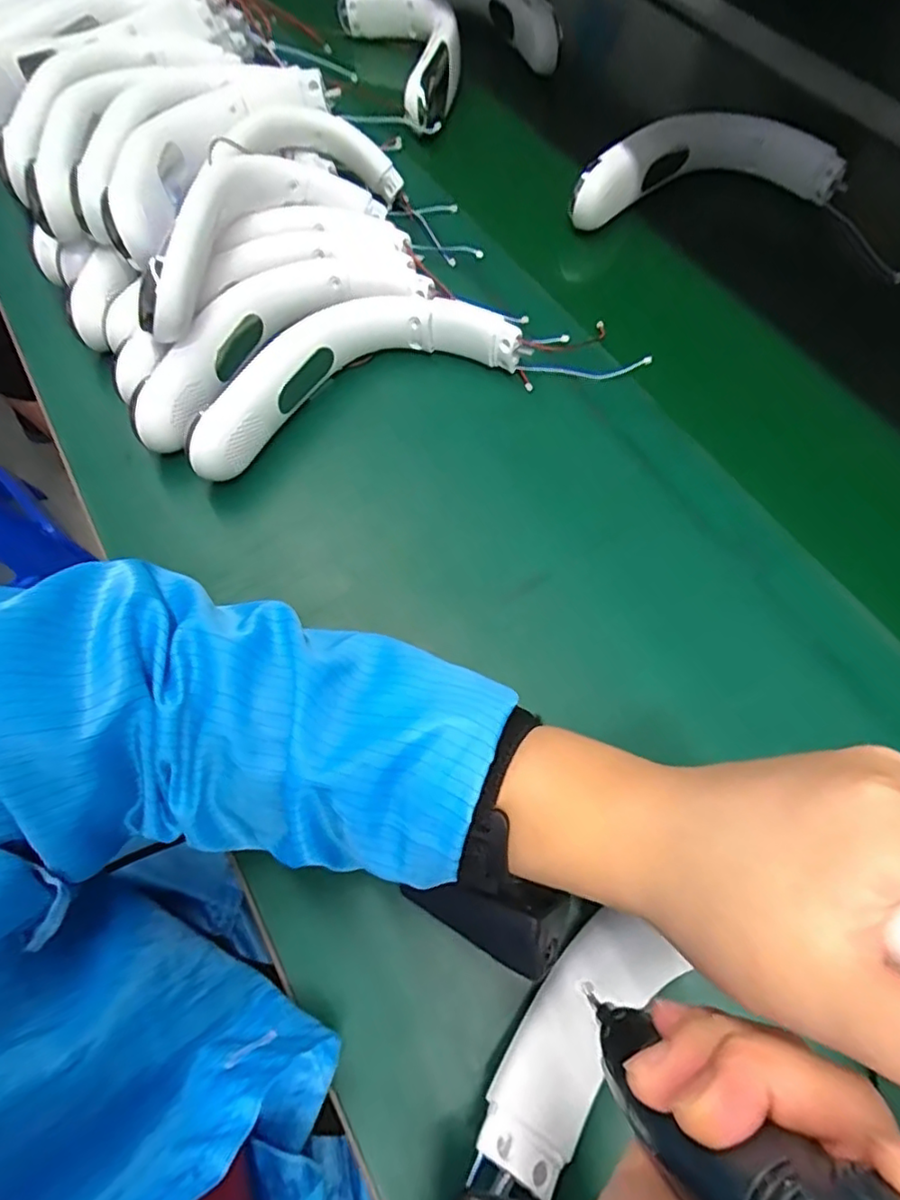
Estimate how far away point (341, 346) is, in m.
0.402
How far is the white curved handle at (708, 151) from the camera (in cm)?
53.0
